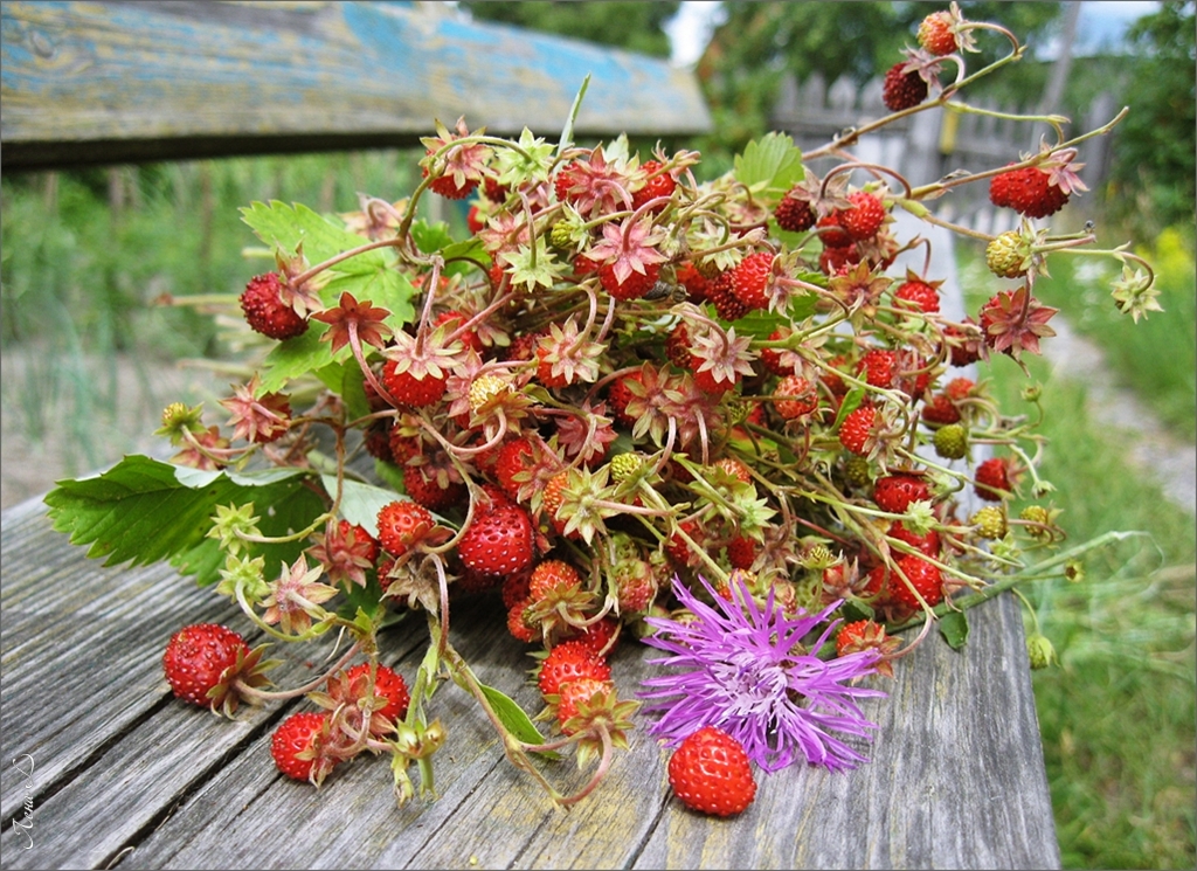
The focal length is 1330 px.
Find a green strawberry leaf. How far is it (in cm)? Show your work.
Location: (178, 512)
Edges: (50, 515), (320, 510)
Size in pixels = √((320 − 50)² + (515 − 510)²) = 270 px
Physical size ≈ 5.1 cm
Distance from the camera = focal length × physical size ÷ size in pixels = 1330 × 5.1 ÷ 270 = 25.1 cm
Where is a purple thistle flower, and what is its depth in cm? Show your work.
Location: (756, 682)
Edges: (644, 638), (874, 725)
Size in pixels = √((874 − 644)² + (725 − 638)²) = 246 px
Physical size ≈ 4.1 cm
Distance from the camera = focal length × physical size ÷ size in pixels = 1330 × 4.1 ÷ 246 = 22.2 cm
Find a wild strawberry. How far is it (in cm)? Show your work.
Location: (712, 773)
Edges: (685, 739), (742, 810)
Size in pixels = √((742 − 685)² + (810 − 739)²) = 91 px
Physical size ≈ 1.4 cm
Distance from the camera = focal length × physical size ÷ size in pixels = 1330 × 1.4 ÷ 91 = 20.5 cm
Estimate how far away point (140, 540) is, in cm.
24.9
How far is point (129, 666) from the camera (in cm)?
24.6
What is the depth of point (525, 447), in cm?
23.3
